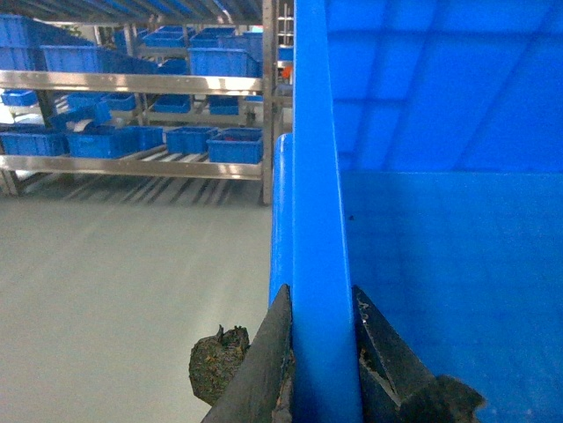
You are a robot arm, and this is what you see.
1. Can you tell how far pixel (525,83) is from the camera (centimeters)? Leave out the unit.
23.2
2. Quick one: depth of pixel (250,374) (centimeters)? Leave out the unit.
6.9
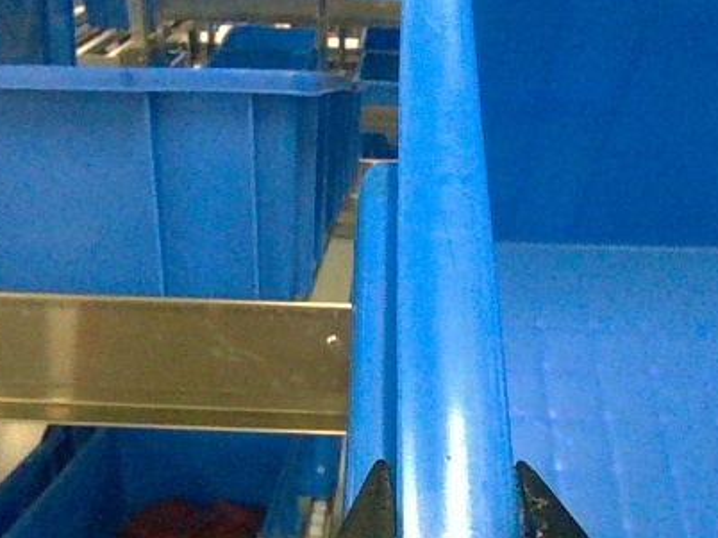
3. Can you tell how far the box seen at (695,420) is from the camera (centimeters)? Leave out the unit.
26.4
4. Quick one: depth of pixel (651,476) (centimeters)? Leave out the unit.
24.9
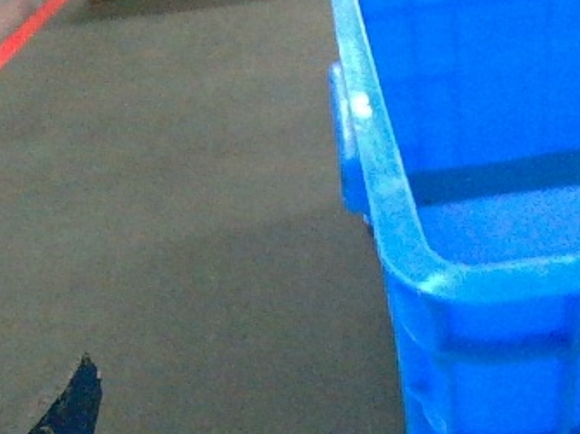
5. Can you tell how far pixel (341,263) is from the camera (centimeters)? Leave out the unit.
48.1
6. Quick one: depth of pixel (83,298) (centimeters)? Leave out the unit.
50.3
